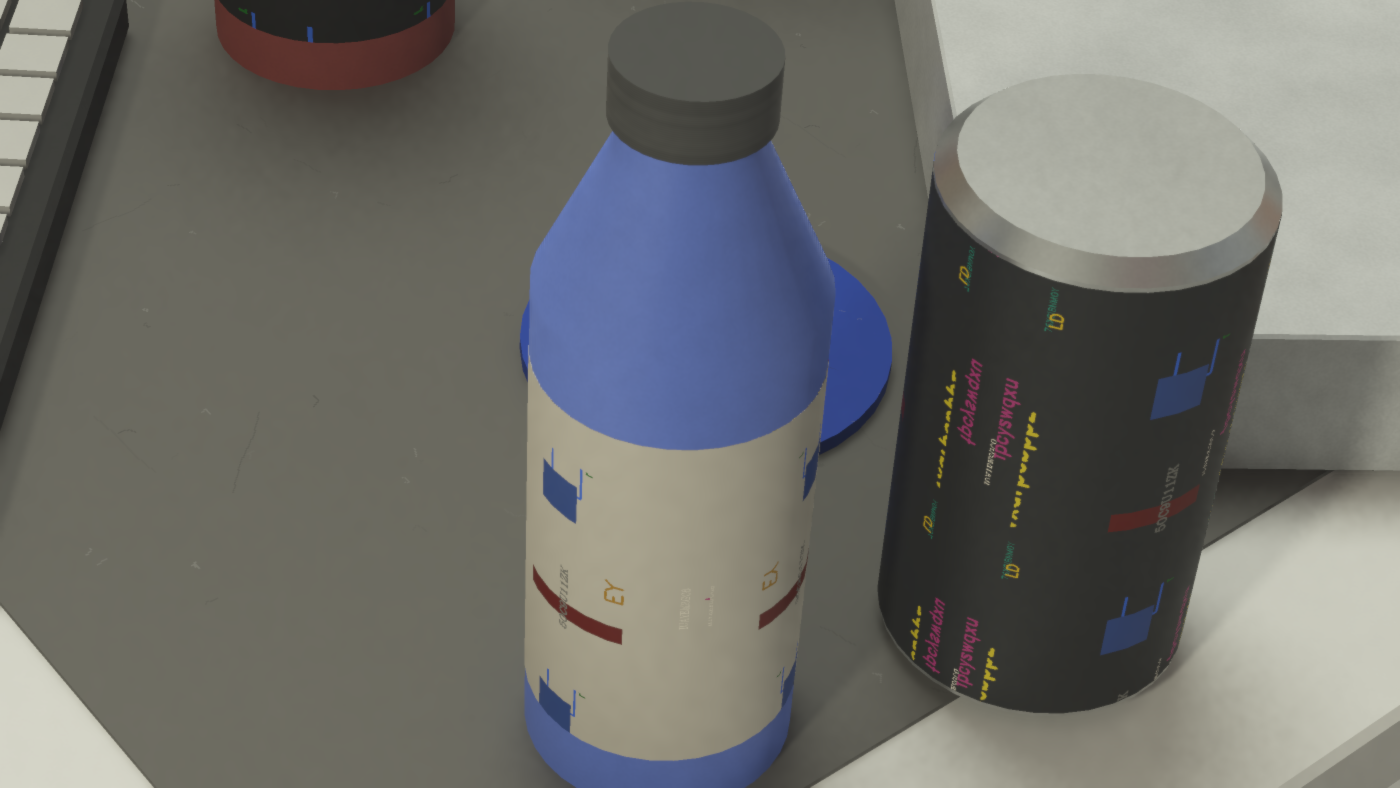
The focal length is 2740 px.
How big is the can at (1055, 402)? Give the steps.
Real size ≈ 13.3 cm
Opposite edges: (984, 705), (1133, 79)
Size in the image = √((1133 − 984)² + (705 − 79)²) = 643 px
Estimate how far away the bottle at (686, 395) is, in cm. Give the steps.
Real size ≈ 5.4 cm
Opposite edges: (528, 392), (824, 399)
Size in the image = √((824 − 528)² + (399 − 392)²) = 296 px
Depth = focal length × real size / size in the image = 2740 × 5.4 / 296 = 50.0 cm
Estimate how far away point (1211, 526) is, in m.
0.620
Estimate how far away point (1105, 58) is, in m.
0.688
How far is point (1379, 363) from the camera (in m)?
0.614
